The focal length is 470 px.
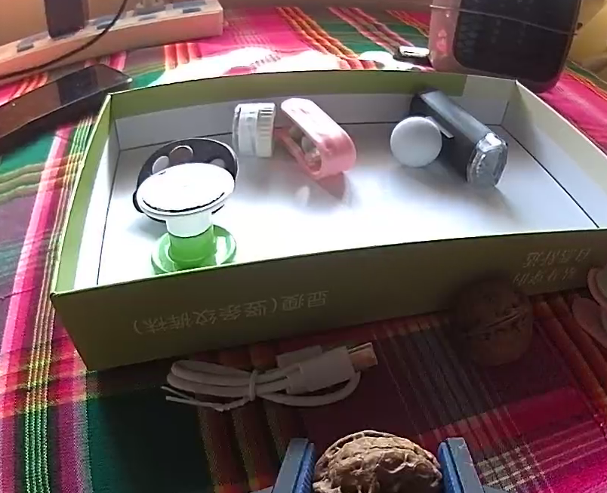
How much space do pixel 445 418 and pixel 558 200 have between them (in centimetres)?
15.5

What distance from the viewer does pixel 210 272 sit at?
0.123 meters

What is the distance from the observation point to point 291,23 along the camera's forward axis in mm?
459

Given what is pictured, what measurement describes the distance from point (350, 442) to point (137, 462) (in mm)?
65

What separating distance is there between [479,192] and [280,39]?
0.273m

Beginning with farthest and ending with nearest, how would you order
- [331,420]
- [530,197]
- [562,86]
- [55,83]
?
1. [562,86]
2. [55,83]
3. [530,197]
4. [331,420]

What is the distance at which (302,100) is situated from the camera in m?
0.231

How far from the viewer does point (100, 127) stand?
0.648ft

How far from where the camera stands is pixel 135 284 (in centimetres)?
11.9

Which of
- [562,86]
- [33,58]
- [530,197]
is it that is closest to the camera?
[530,197]

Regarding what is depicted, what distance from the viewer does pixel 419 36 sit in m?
0.459

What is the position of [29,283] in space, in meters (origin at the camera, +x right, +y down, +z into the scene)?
(-0.117, 0.010, 0.173)

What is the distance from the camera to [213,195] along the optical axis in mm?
154

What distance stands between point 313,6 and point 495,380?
0.528 meters

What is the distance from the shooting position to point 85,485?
0.372ft

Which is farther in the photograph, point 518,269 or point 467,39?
point 467,39

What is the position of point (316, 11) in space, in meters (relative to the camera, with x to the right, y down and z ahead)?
(0.006, -0.284, 0.510)

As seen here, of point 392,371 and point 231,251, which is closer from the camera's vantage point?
point 392,371

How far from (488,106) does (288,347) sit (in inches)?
8.45

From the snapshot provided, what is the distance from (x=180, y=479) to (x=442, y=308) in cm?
10.6

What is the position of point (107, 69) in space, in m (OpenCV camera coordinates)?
(-0.153, -0.141, 0.321)

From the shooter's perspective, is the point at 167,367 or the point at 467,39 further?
the point at 467,39

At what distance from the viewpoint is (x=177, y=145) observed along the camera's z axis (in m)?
0.199
